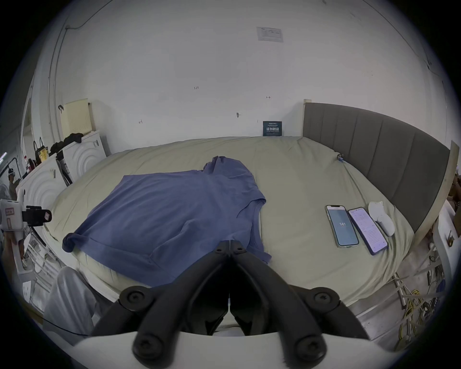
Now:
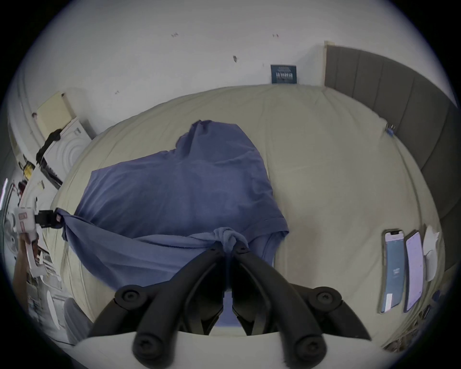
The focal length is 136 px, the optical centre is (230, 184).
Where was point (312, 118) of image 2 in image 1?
[285, 157]
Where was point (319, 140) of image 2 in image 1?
[286, 167]
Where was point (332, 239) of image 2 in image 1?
[290, 202]
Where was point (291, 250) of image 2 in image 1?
[269, 206]
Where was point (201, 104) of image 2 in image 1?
[214, 147]
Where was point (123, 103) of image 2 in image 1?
[144, 132]
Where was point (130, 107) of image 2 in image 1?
[149, 138]
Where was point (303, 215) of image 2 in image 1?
[274, 194]
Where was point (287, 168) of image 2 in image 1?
[267, 179]
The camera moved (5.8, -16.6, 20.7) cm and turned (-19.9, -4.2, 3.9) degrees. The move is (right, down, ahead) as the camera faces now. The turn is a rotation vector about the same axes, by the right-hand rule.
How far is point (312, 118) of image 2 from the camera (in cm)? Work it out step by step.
Match in image 1: (285, 157)
Lens distortion: too large to triangulate
Depth by eye ≈ 32.5 cm
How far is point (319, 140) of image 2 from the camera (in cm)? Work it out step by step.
Match in image 1: (286, 167)
Lens distortion: too large to triangulate
Depth by eye ≈ 26.5 cm
